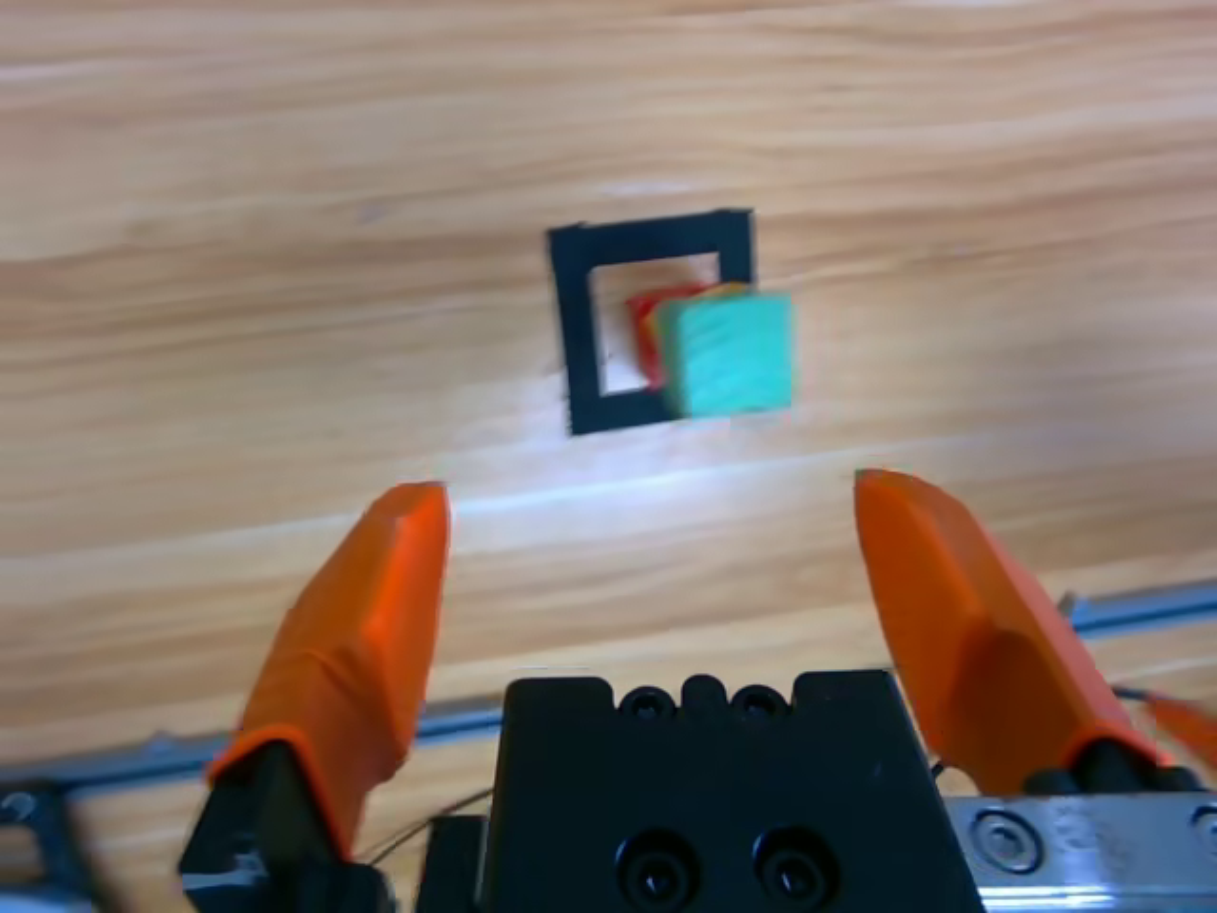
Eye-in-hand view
[request] How far back from the lens is the green cube?
[reply] about 29.7 cm
[request] How much is the width of the green cube?
[reply] about 5.3 cm
